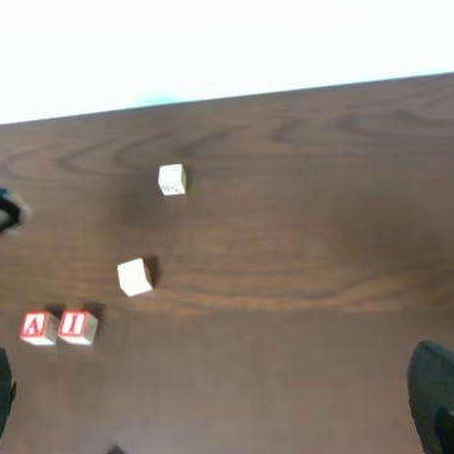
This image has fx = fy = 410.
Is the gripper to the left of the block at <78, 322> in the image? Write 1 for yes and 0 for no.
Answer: 0
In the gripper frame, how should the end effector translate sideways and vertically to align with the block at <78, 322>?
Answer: 14.1 cm left, then 21.8 cm down
